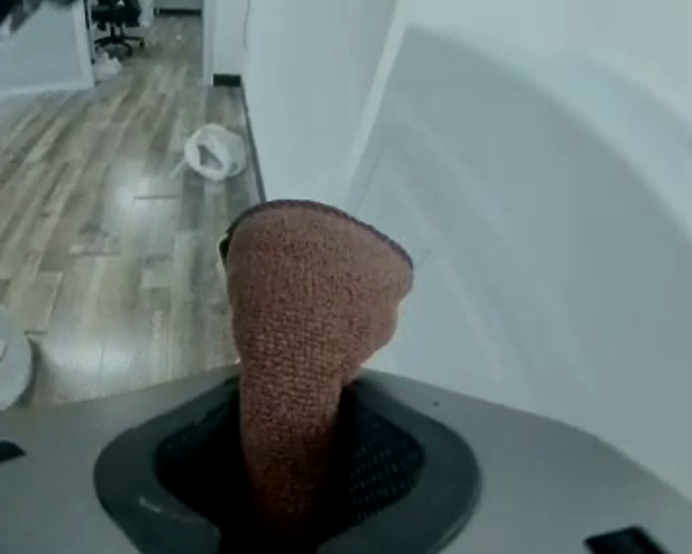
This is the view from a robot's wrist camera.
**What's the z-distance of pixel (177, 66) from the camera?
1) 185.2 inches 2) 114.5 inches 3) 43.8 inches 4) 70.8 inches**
4)

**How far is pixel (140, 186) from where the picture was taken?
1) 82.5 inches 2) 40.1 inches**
2)

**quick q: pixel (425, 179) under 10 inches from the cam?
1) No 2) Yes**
2)

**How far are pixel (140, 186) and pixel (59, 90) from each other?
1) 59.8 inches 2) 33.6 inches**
1)

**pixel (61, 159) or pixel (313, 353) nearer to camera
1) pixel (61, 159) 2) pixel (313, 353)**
2)

